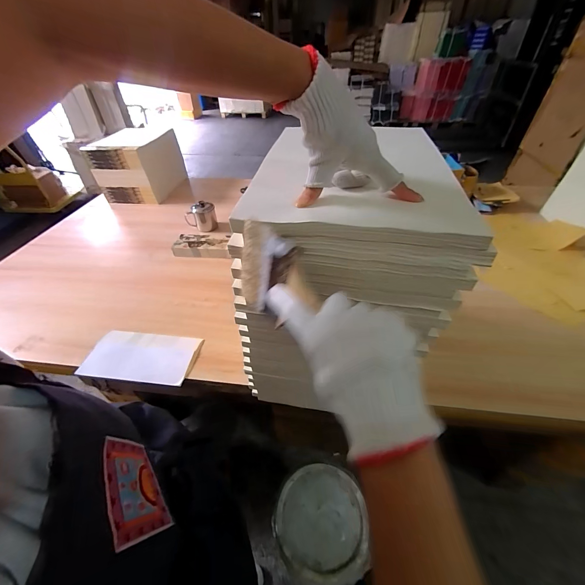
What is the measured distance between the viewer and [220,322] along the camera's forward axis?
76.8 centimetres

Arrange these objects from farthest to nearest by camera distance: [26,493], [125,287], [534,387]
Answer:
[125,287] → [534,387] → [26,493]

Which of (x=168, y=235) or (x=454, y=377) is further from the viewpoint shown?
(x=168, y=235)

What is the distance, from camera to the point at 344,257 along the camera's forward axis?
29.9 cm

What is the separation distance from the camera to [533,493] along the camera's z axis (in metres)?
1.18

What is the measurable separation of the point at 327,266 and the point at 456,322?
23.72 inches

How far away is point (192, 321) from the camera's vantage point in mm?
774

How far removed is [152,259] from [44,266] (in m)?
0.37

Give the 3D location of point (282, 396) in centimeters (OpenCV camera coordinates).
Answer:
(-2.1, 21.7, 56.9)

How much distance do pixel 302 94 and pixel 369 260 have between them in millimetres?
166

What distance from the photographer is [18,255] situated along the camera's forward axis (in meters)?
1.02

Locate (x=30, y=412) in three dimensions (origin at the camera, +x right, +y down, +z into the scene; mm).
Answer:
(-179, 82, 187)

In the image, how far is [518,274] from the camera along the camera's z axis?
34.61 inches

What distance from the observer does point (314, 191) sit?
0.993 ft

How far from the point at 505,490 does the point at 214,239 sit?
1.64 m

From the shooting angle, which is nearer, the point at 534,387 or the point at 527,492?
the point at 534,387

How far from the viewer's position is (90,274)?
3.078ft

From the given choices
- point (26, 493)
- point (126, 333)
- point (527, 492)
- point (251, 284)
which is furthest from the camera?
point (527, 492)

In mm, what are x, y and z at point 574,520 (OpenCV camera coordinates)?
(1128, 909, 1093)

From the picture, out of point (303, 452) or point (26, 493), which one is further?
point (303, 452)

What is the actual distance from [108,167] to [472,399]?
5.177ft

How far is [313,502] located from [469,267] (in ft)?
2.56

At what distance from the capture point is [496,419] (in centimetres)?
59.1
